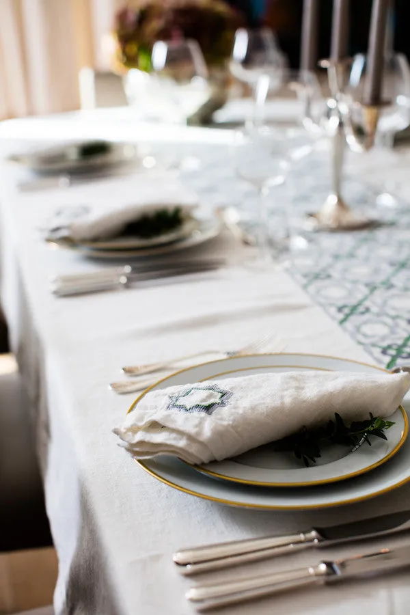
Is the spot at (385,238) farther from the camera than the spot at (295,480)?
yes

Estimate the camera's range to the silver knife at (124,277). Reply in plain English.
Maybe 4.6 ft.

what depth is the silver fork at (153,380) at
Reply in plain English.
It's roughly 3.8 ft from the lens.

How far is the spot at (17,477) from me, looking through this camera? Reply in plain English.
The depth is 4.7 ft.

Can you tell me whether the green herb sprig at (332,435) or the gold-rimmed plate at (165,247) is closer to the camera? Reply in plain English.
The green herb sprig is closest.

The crystal stemware at (278,147) and the spot at (293,204): how much farther off is the second one? Reply in plain English.
Estimated 0.9 ft.

Now find how far the green herb sprig at (332,435) is from the crystal stemware at (278,147). Reply in plain English.
roughly 1.7 ft

